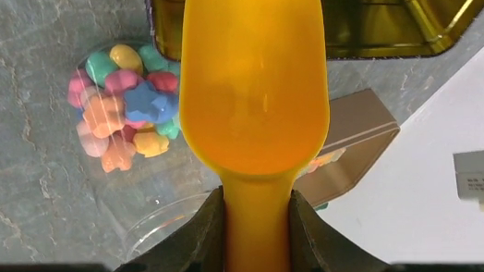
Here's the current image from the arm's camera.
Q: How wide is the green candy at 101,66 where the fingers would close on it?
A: 16 millimeters.
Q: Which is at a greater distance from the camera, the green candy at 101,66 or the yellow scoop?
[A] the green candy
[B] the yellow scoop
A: [A]
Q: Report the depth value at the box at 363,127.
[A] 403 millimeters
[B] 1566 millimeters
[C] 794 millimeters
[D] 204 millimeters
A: [A]
